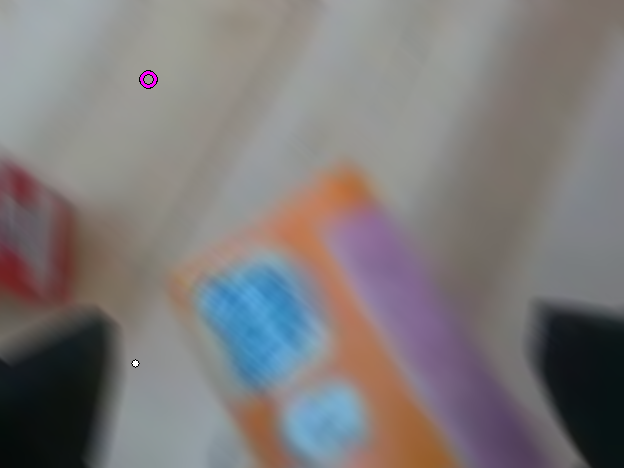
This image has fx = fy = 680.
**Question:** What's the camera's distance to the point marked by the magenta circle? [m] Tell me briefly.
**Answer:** The depth is 0.274 meters.

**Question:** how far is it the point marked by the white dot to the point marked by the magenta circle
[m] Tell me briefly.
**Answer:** Around 0.114 meters.

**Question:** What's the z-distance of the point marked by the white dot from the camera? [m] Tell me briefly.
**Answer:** Close to 0.251 meters.

